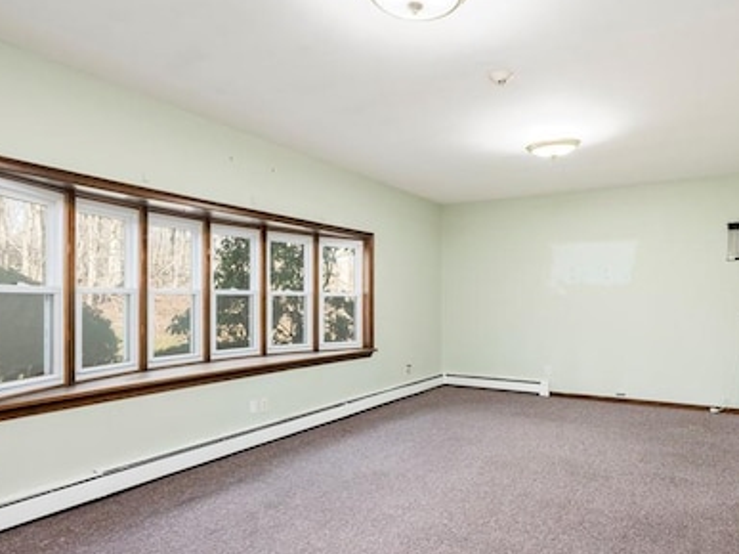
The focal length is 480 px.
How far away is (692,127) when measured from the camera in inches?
136

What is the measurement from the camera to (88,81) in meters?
3.24

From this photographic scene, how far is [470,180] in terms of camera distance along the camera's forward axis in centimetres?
537

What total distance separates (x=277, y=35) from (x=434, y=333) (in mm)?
4633

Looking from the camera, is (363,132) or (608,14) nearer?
(608,14)

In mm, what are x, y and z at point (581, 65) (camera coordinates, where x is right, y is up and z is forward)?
(1226, 1196, 2664)

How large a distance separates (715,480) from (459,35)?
127 inches

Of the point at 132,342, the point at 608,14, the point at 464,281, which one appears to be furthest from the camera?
the point at 464,281

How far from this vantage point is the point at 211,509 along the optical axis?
2.84 metres

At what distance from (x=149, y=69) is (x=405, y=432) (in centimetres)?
332

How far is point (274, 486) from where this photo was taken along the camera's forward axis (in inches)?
124

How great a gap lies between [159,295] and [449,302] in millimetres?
3889

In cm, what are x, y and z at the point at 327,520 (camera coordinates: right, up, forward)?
(-21, -135, 261)

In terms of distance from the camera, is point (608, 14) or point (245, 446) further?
point (245, 446)

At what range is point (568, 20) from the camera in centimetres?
225

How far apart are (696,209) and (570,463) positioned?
11.2ft

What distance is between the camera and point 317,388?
4653 mm

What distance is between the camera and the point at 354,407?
5004 mm

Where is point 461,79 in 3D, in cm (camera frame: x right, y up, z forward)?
(58, 119, 293)

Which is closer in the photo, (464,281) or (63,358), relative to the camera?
(63,358)

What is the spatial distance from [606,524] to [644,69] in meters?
2.58

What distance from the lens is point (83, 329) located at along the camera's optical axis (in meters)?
3.52

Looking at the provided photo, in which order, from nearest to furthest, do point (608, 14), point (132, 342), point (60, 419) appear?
1. point (608, 14)
2. point (60, 419)
3. point (132, 342)
